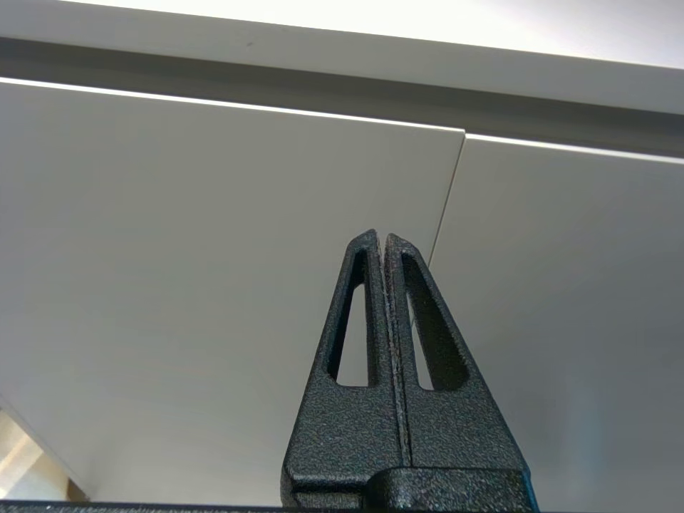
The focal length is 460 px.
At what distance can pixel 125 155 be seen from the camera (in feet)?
0.959

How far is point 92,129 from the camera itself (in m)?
0.283

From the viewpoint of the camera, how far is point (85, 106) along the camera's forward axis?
0.274 metres

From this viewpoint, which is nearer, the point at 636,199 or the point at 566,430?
the point at 636,199

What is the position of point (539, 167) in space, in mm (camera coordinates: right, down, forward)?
(106, -48, 248)

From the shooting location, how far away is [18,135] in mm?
295

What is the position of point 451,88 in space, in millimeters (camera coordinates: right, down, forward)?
(58, -90, 248)

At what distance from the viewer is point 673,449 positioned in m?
0.439

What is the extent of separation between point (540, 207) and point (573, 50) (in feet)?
0.270

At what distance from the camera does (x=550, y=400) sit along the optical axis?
0.402 m

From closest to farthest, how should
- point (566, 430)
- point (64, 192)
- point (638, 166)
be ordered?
point (638, 166) → point (64, 192) → point (566, 430)

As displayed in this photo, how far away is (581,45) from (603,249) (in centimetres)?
11.7

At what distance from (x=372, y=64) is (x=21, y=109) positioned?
0.702 feet

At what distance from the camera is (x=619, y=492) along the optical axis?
52.1 cm

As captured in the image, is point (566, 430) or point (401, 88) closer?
point (401, 88)

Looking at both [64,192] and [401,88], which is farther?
[64,192]

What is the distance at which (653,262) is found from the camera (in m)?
0.279

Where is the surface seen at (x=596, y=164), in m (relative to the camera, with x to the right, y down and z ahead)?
(0.135, -0.049, 0.244)

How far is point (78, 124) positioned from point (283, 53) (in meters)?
0.136

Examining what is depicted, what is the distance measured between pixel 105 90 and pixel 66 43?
31 mm

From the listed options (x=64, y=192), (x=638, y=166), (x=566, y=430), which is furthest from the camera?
(x=566, y=430)

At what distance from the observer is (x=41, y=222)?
1.126 ft

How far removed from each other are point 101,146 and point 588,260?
311 mm
